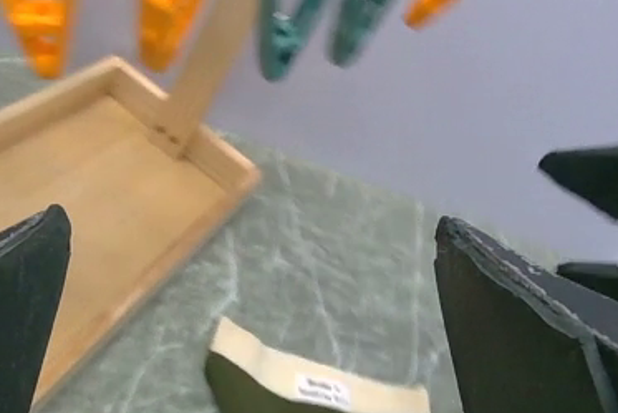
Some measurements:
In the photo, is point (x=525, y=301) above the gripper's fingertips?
No.
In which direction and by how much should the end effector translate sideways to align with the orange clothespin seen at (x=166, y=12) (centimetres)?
Left 3.4 cm.
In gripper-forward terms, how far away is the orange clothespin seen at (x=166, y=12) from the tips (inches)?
4.0 in.
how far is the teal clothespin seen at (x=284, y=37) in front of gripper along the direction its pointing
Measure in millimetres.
142 mm.
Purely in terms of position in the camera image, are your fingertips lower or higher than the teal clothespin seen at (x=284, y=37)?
Lower.
